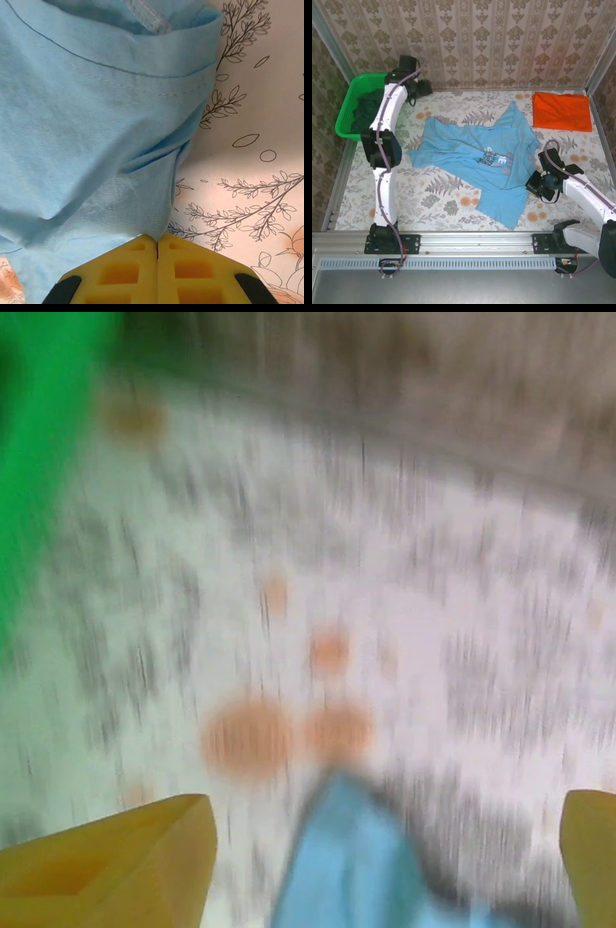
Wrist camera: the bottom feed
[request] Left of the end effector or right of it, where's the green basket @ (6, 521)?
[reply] Left.
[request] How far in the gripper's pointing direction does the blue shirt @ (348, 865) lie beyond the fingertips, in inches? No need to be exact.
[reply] Roughly 4 in.
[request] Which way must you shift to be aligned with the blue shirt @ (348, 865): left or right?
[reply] Left.
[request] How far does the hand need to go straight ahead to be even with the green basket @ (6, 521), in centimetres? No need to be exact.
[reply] Roughly 7 cm.
